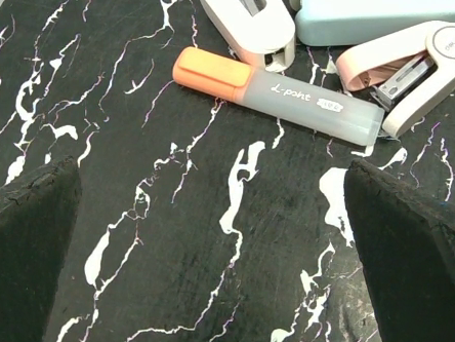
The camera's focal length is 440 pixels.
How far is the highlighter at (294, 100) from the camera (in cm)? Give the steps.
Physical span ≈ 11.5 cm
Endpoints: (176, 61), (379, 128)
Span in pixels = √((379 − 176)² + (128 − 61)²) = 214 px
Distance = focal length × physical span ÷ span in pixels = 440 × 11.5 ÷ 214 = 23.6 cm
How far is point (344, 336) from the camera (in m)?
0.197
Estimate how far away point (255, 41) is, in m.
0.241
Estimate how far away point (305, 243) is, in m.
0.216
